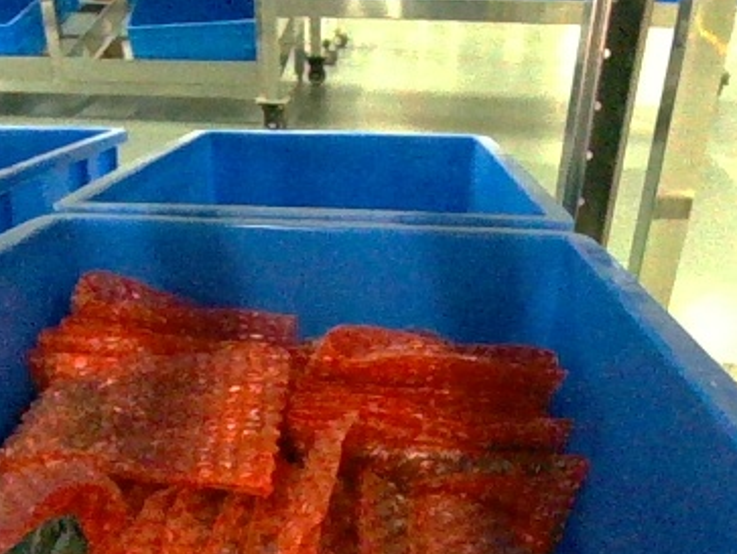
- Need to know if the spot at column 604, row 70 is further from the camera than the spot at column 650, row 402. Yes or no?
- Yes.
- Distance from camera to the spot at column 425, row 155 minus distance to the spot at column 246, row 236: what is it? [inches] Roughly is fine. Reply in plain English.
- It's 18 inches deeper.
- Can you estimate how far the spot at column 604, row 70 is from the spot at column 155, row 453? [inches] Roughly is fine. Reply in plain English.
- Around 22 inches, point to point.
- What distance is the spot at column 287, row 437 from the camera at? [inches] Roughly is fine. Reply in plain English.
- I'd say 16 inches.
